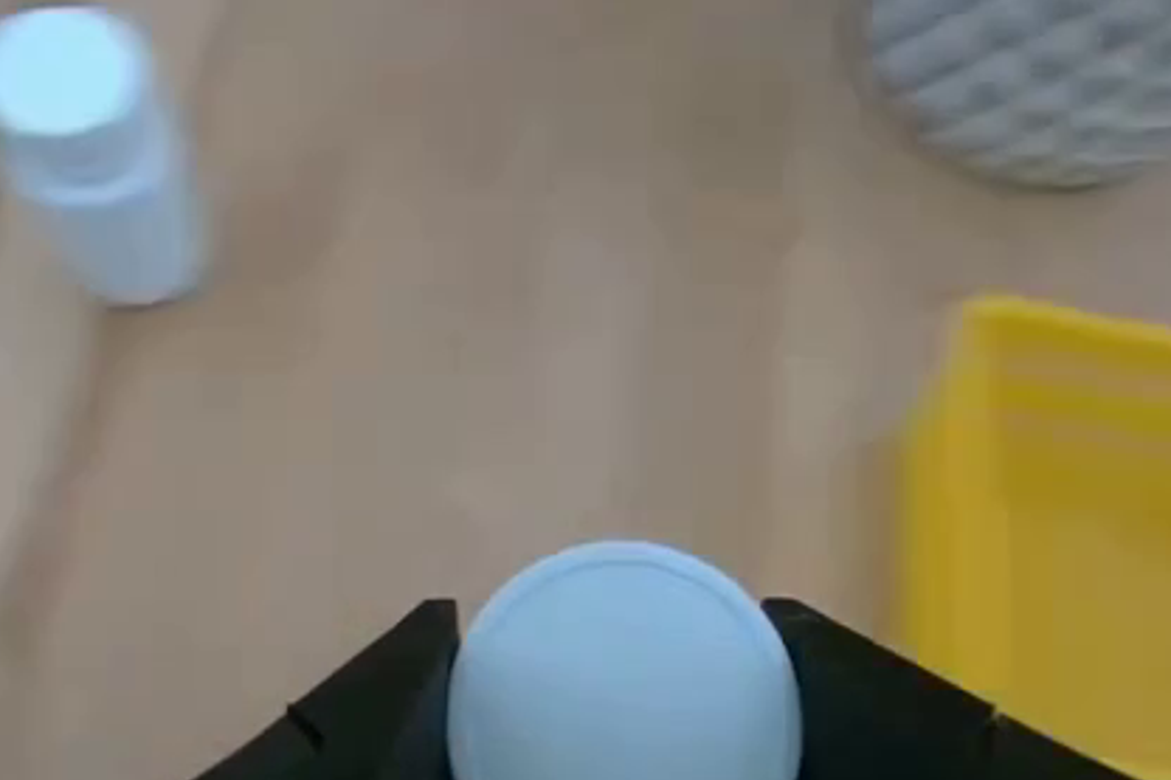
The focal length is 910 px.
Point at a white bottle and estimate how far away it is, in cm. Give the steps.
Pixel: (66, 94)
Edge pixels: (10, 188), (176, 124)
Size in the image = sqrt((176 - 10)**2 + (188 - 124)**2) = 178 px
Actual size ~ 4.0 cm
Depth = focal length * actual size / size in the image = 910 * 4.0 / 178 = 20.4 cm
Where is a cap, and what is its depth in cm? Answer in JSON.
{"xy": [620, 677], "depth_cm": 9.5}
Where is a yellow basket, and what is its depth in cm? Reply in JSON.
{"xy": [1161, 488], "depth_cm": 26.8}
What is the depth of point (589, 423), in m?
0.27
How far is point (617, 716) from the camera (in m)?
0.09
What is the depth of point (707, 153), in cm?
30.6
